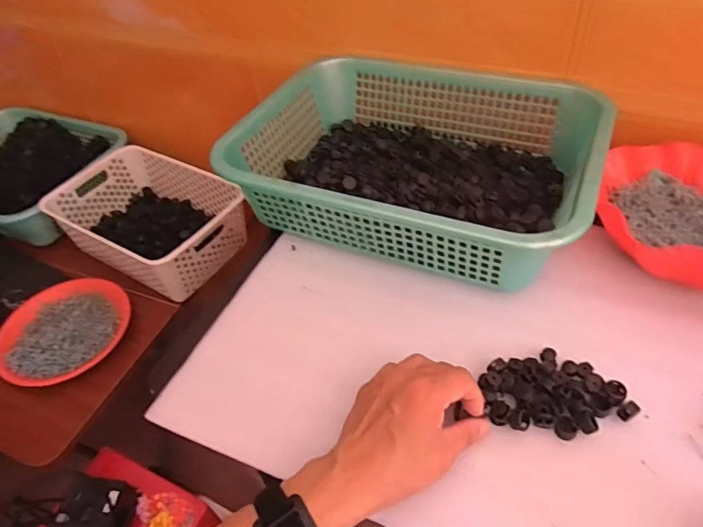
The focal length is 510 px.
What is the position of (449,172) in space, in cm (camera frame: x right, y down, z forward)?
(11.5, -10.7, 59.7)

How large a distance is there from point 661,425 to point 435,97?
488mm

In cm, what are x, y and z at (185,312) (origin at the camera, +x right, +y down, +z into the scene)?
(-27.5, 8.1, 84.1)

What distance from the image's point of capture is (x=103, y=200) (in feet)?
3.151

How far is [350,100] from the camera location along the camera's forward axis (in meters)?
0.724

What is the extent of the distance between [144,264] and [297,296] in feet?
1.118

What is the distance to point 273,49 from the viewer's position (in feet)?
2.544

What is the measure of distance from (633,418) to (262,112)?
503mm

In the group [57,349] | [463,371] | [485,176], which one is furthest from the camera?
[57,349]

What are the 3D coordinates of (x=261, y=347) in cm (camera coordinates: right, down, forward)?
(-9.1, 8.6, 51.4)

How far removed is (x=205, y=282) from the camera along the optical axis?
2.803 ft

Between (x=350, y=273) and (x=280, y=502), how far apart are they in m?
0.265

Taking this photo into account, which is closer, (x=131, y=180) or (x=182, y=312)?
(x=182, y=312)

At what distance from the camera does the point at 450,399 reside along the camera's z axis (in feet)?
1.214

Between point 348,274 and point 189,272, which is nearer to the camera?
point 348,274

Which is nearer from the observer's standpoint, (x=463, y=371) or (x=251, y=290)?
(x=463, y=371)

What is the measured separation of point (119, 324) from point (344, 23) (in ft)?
1.838

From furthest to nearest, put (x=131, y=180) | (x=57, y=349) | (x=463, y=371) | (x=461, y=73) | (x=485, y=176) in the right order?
(x=131, y=180) → (x=57, y=349) → (x=461, y=73) → (x=485, y=176) → (x=463, y=371)

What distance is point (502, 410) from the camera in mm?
411

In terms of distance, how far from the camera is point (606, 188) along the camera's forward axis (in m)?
0.560

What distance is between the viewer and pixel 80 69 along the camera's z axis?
1.346 m

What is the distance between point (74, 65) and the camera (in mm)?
1357

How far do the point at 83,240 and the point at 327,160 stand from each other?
485 mm
